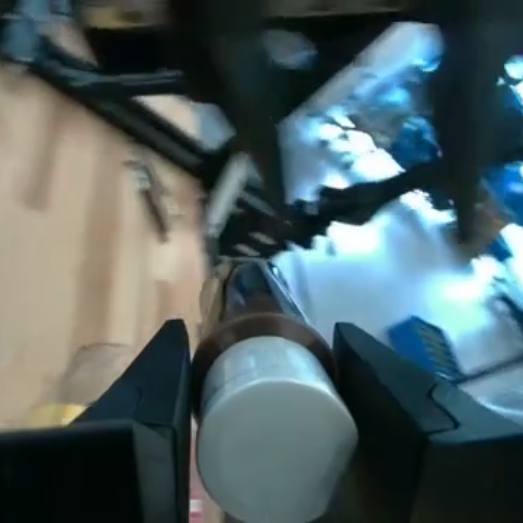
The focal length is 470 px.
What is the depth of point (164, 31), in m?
0.142
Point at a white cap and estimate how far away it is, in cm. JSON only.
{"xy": [278, 430], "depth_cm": 7.5}
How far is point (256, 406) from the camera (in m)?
0.074
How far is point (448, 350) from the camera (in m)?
3.268
